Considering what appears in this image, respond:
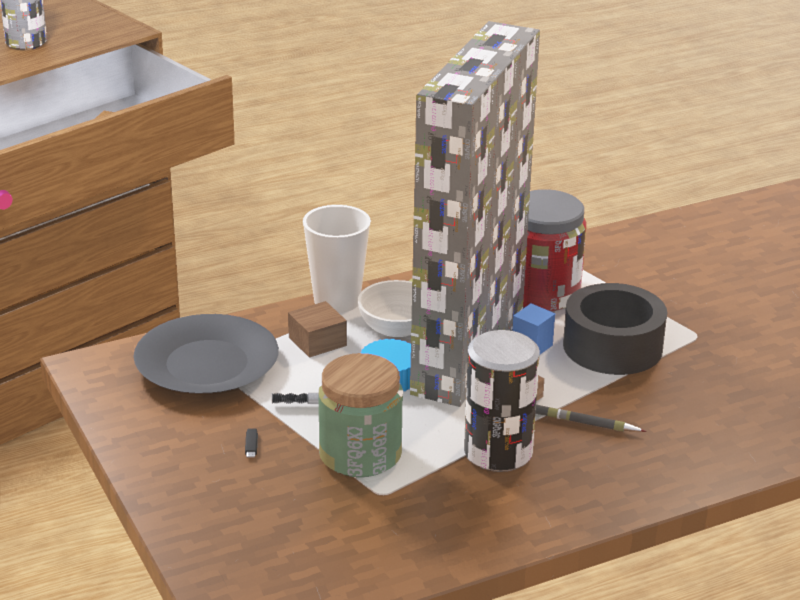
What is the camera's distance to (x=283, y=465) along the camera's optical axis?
157.2 cm

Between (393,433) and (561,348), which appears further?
(561,348)

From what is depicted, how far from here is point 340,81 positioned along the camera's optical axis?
13.394 ft

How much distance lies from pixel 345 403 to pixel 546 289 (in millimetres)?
365

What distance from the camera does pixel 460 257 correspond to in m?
1.567

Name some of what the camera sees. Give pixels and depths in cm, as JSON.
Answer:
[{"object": "can", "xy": [501, 400], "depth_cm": 151.8}, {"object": "jar", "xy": [554, 249], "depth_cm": 176.5}]

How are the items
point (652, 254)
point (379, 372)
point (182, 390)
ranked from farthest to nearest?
point (652, 254)
point (182, 390)
point (379, 372)

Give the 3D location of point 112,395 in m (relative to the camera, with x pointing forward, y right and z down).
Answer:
(1.667, -0.289, 0.096)

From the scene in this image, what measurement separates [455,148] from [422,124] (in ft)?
0.122

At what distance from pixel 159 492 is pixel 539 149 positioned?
7.752 feet

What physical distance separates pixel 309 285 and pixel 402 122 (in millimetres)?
772

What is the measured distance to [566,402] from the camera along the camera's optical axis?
1665mm

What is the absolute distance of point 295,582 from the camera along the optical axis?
1.430 metres

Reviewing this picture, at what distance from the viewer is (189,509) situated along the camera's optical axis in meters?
1.513

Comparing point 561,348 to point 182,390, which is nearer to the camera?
point 182,390

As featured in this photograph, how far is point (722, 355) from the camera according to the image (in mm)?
1746

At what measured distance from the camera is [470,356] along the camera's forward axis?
4.985 ft

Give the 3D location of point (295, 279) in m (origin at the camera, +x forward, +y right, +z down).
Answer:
(3.264, -0.206, -0.040)
